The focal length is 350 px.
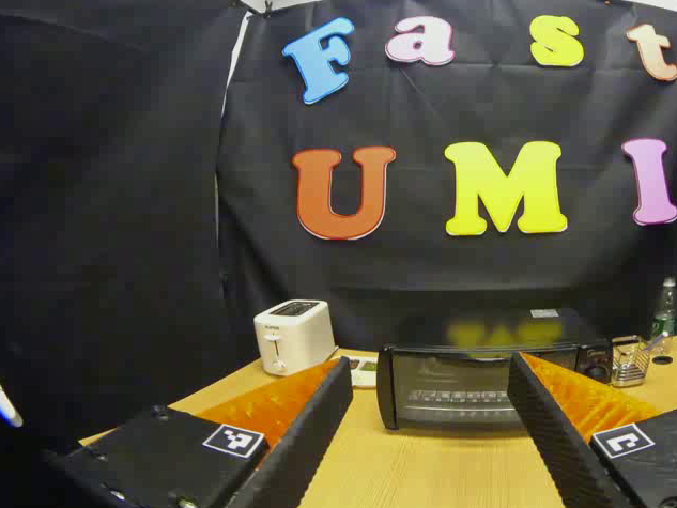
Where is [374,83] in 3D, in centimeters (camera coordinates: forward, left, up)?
(90.1, -8.1, 57.0)

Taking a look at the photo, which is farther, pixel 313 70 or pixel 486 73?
pixel 313 70

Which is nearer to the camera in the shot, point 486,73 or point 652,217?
point 652,217

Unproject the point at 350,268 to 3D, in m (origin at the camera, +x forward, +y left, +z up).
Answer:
(0.941, -0.031, -0.047)

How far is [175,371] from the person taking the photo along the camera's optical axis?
90.5 centimetres

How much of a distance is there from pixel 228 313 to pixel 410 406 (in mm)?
788

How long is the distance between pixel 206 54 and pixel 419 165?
32.90 inches

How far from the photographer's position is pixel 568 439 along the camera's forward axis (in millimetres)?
66

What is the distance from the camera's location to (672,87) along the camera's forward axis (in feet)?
1.714

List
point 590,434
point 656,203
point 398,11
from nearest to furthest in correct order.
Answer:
point 590,434
point 656,203
point 398,11

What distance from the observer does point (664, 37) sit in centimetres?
48.7

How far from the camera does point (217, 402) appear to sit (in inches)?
22.97

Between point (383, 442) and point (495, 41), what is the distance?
119.1cm

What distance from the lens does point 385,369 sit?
43.8 cm

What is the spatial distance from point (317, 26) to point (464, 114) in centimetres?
66.3

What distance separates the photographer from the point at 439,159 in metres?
0.858

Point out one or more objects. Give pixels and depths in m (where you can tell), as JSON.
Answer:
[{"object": "white toaster", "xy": [294, 335], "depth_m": 0.681}, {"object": "bottle", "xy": [665, 310], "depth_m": 0.465}, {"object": "wire holder", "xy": [630, 360]}, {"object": "black electric oven", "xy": [483, 383], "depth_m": 0.404}]

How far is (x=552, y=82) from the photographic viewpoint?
0.727 m
